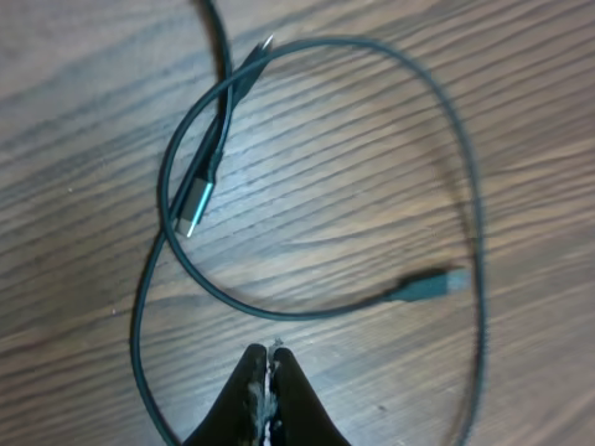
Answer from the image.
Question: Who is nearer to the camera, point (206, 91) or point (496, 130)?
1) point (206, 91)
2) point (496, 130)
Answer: 1)

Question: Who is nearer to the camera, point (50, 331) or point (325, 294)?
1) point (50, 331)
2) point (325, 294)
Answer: 1)

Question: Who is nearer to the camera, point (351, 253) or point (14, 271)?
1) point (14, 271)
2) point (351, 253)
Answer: 1)

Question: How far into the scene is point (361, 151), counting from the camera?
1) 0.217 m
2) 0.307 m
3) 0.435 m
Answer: 1)

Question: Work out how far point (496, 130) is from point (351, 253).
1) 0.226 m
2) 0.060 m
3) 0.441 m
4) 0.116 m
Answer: 4)

